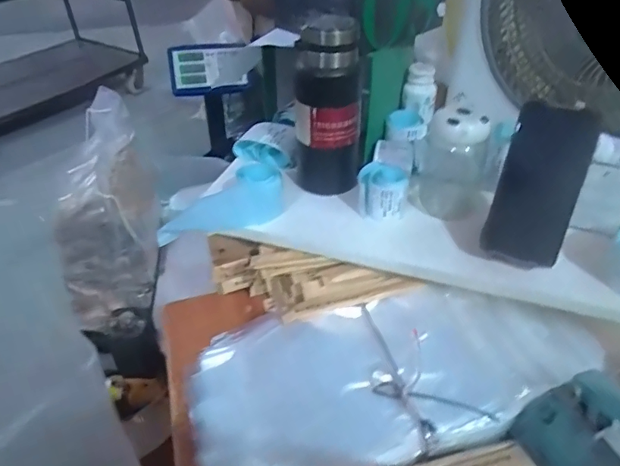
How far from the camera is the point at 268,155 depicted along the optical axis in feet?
2.360

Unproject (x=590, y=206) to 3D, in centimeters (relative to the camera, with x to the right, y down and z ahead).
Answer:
(32.4, -3.0, 56.1)

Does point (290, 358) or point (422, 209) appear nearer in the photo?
point (290, 358)

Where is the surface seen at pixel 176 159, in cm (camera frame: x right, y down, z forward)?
(-34.7, -18.9, 126.2)

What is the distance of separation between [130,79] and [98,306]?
4.872 feet

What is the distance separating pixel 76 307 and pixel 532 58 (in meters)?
0.962

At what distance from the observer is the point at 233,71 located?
1.421 m

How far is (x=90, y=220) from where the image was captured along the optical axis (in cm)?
85.8

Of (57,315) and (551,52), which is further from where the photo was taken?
(57,315)

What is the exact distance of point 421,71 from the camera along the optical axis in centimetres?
69.9

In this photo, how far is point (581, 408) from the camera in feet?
1.446

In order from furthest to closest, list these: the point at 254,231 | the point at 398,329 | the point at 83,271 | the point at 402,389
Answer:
the point at 83,271, the point at 254,231, the point at 398,329, the point at 402,389

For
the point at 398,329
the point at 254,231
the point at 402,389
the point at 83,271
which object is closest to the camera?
the point at 402,389

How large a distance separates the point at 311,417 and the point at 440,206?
29.9 cm

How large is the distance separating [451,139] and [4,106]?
7.083ft

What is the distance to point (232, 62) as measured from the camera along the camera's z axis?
1395 mm

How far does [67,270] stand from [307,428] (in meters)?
0.674

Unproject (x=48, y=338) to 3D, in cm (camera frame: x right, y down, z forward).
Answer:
(-54.5, 21.8, 101.3)

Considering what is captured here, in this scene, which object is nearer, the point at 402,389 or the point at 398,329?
the point at 402,389

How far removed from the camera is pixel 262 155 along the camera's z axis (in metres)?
0.721

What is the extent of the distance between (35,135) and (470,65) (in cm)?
199.2

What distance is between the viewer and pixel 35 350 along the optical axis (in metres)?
1.011

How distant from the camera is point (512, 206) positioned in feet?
1.682
